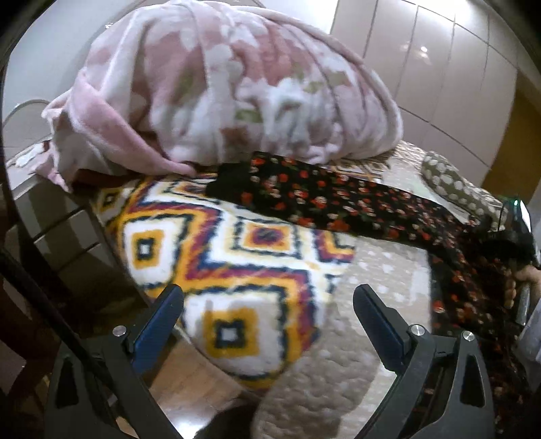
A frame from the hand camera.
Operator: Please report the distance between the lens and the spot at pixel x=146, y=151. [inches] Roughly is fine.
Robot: 8 inches
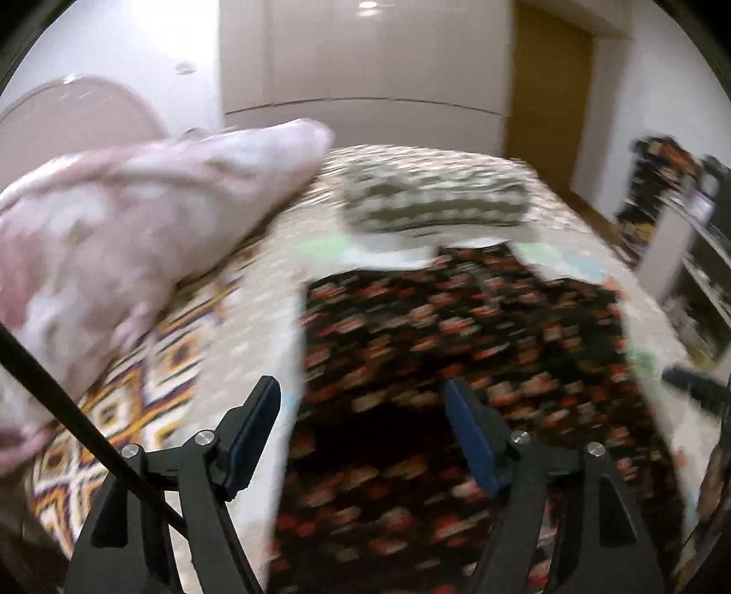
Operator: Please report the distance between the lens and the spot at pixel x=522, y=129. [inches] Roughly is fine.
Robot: 80 inches
